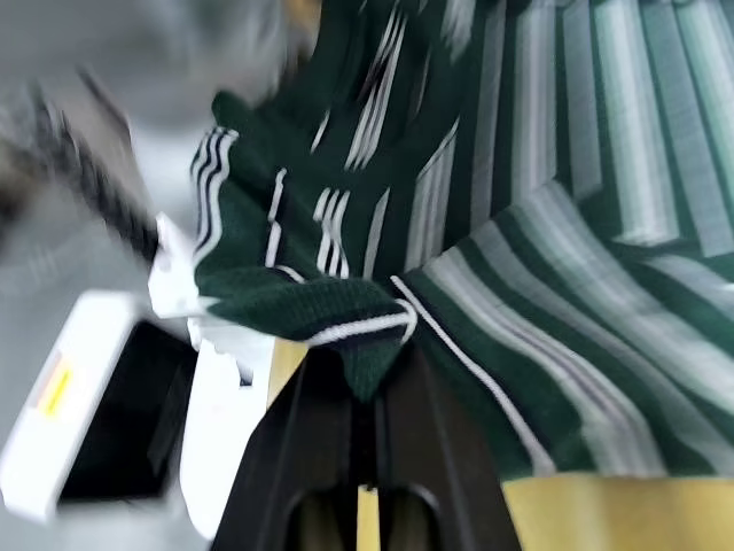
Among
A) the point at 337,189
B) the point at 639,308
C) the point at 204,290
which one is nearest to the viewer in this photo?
the point at 204,290

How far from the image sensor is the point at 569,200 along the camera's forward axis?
136 mm

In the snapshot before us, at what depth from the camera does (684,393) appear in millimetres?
92

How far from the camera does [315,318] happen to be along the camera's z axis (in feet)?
0.216

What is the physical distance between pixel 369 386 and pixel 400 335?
12 mm

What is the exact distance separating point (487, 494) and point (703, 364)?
3.43 inches

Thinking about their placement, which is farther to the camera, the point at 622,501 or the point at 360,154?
the point at 360,154

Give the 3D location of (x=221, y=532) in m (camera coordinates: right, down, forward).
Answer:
(-0.021, 0.034, 0.050)

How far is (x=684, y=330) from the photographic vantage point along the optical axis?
0.100m

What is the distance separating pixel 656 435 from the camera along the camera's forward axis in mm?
87

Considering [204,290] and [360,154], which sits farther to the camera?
[360,154]

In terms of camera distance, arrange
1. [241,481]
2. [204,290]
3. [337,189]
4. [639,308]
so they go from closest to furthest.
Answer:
[241,481]
[204,290]
[639,308]
[337,189]

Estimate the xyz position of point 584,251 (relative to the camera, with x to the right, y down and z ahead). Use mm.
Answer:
(78, -16, 125)

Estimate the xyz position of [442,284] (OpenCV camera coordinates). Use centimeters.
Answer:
(2.9, -0.4, 13.4)

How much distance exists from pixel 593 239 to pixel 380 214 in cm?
8.2

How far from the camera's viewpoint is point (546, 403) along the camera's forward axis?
9.0cm

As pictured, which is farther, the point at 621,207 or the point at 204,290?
the point at 621,207

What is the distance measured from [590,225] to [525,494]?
9.7 centimetres

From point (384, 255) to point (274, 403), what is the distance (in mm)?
93

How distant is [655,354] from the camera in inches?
3.93

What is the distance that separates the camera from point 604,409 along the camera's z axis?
0.092 m

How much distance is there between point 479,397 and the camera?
0.093 meters

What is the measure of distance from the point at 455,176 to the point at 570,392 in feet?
0.331
